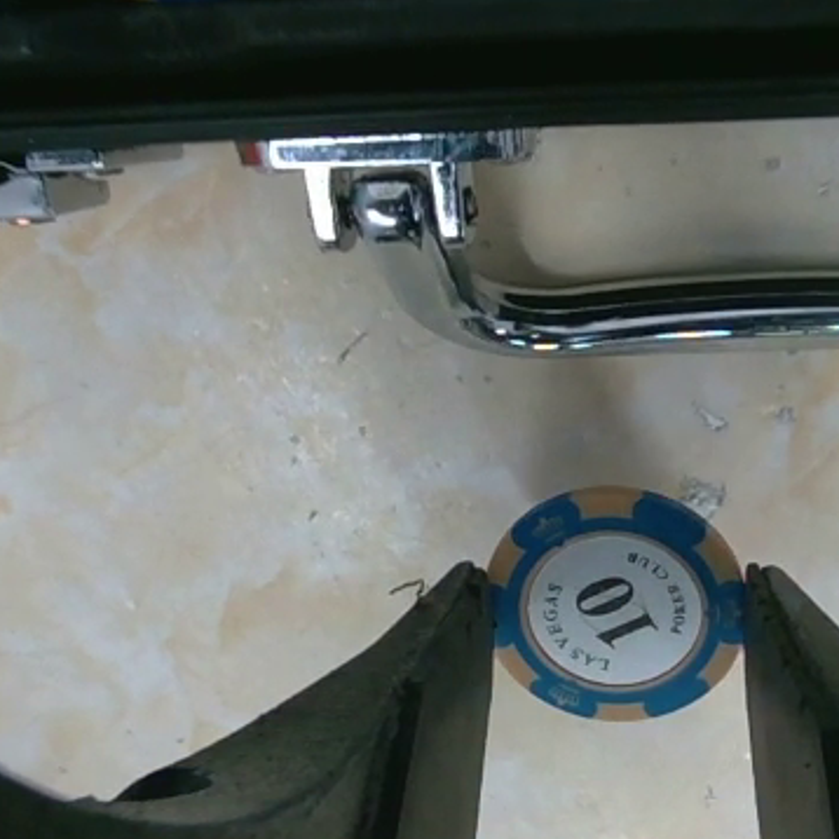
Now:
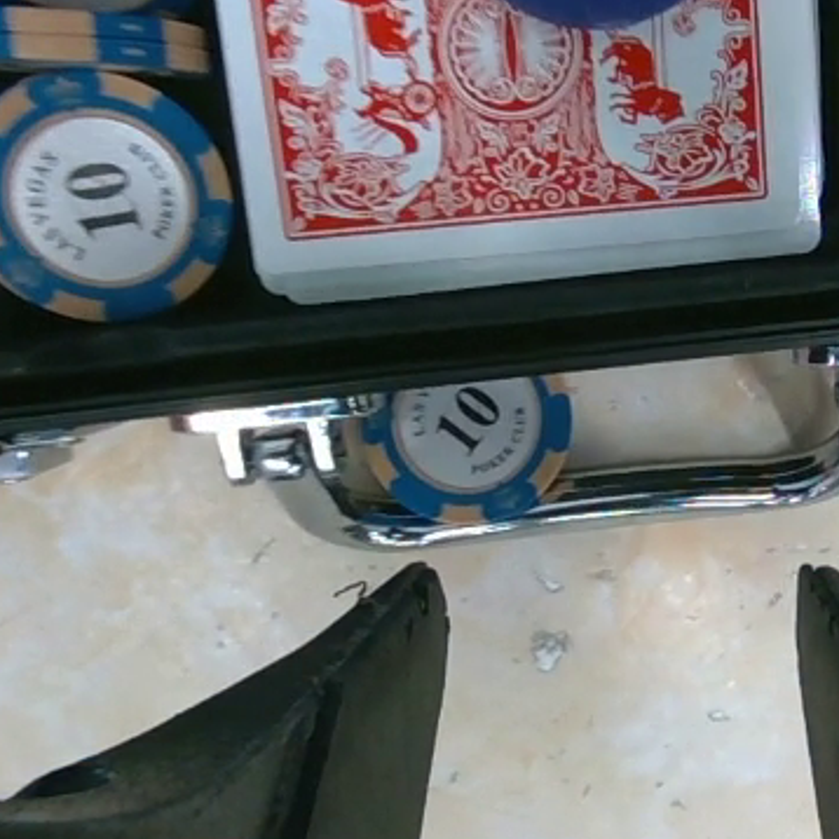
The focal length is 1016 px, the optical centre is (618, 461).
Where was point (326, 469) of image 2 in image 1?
[448, 236]
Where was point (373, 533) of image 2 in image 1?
[498, 330]
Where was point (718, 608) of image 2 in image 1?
out of view
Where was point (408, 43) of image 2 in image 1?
out of view
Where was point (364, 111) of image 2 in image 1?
out of view
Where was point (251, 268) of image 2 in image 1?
out of view
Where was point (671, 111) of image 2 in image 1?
out of view
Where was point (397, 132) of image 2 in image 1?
out of view
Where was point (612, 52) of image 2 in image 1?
out of view
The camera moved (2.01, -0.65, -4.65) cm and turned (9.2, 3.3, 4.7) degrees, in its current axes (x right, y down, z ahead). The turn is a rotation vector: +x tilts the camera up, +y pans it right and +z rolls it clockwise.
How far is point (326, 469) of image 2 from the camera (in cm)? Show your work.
Match in image 1: (448, 236)
Lens distortion: small
With the camera's turn undone = (448, 236) rotated by (-9.2, -3.3, -4.7) degrees = (380, 418)
Disparity in x = 380 − 326 = 54 px
Pixels from centre = 380 − 618 = -238 px
Depth = (focal length × move right − pixels from centre × move ahead) ÷ disparity = (1016 × 2.01 − (-238) × (-4.65)) ÷ 54 = (2042.16 − 1106.7) ÷ 54 = 935.46 ÷ 54 = 17.3 cm
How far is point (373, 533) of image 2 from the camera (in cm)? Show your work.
Match in image 1: (498, 330)
Lens distortion: small
With the camera's turn undone = (498, 330) rotated by (-9.2, -3.3, -4.7) degrees = (435, 506)
Disparity in x = 435 − 373 = 62 px
Pixels from centre = 435 − 618 = -183 px
Depth = (focal length × move right − pixels from centre × move ahead) ÷ disparity = (1016 × 2.01 − (-183) × (-4.65)) ÷ 62 = (2042.16 − 850.95) ÷ 62 = 1191.21 ÷ 62 = 19.2 cm
